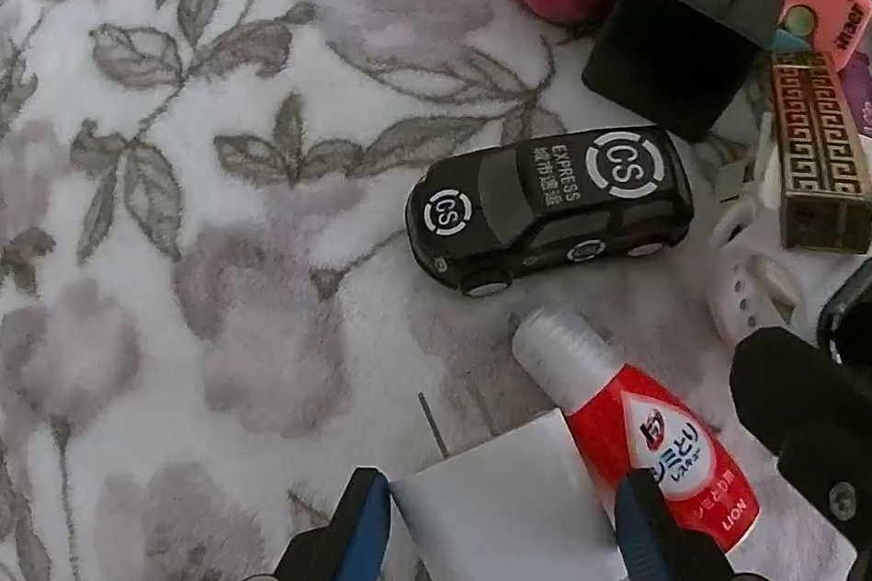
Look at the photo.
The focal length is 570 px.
Query: What length does the black toy car have (millimeters)? Digits only.
Result: 70
Query: How far into the scene is the red-and-white bottle, counting from the camera (millimeters)? Digits only.
Result: 127
